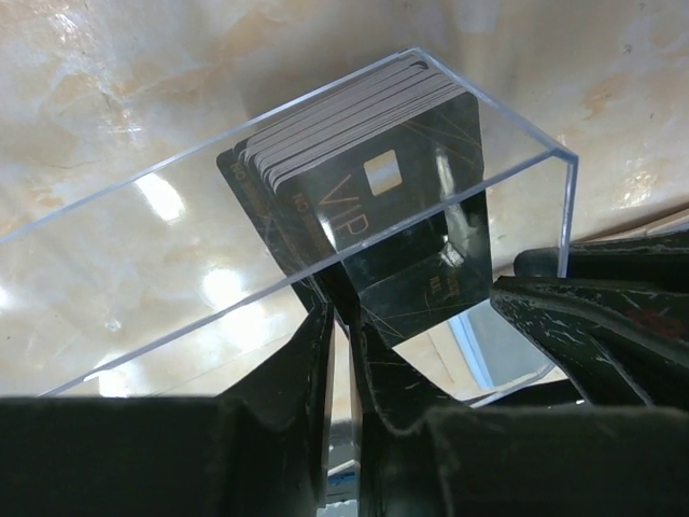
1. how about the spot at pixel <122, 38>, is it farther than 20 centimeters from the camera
no
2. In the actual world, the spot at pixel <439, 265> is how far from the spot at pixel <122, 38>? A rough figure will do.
The segment joining the spot at pixel <439, 265> and the spot at pixel <122, 38> has a length of 11 centimeters.
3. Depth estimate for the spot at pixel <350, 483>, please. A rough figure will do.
The estimated depth of the spot at pixel <350, 483> from the camera is 39 centimeters.
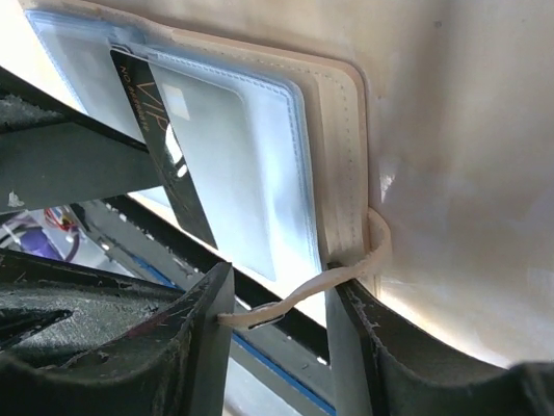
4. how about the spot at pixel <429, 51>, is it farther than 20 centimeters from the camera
no
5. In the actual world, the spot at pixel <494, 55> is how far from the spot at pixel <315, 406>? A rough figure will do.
The segment joining the spot at pixel <494, 55> and the spot at pixel <315, 406> has a length of 26 centimeters.
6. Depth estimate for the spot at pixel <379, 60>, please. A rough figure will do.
The estimated depth of the spot at pixel <379, 60> from the camera is 9 centimeters.
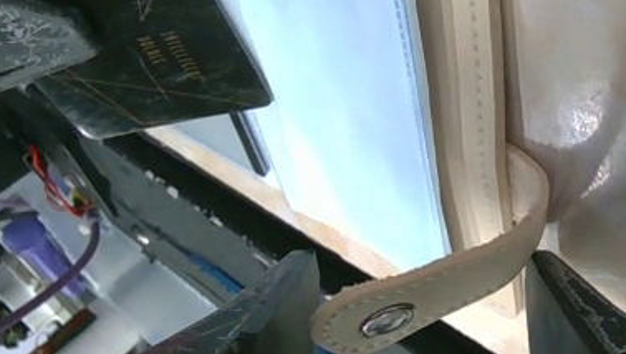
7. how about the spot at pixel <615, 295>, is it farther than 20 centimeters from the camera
no
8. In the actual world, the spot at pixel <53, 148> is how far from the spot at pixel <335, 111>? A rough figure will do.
The segment joining the spot at pixel <53, 148> and the spot at pixel <335, 111> has a length of 33 centimeters.
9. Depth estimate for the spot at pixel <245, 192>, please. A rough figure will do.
The estimated depth of the spot at pixel <245, 192> from the camera is 27 centimeters.
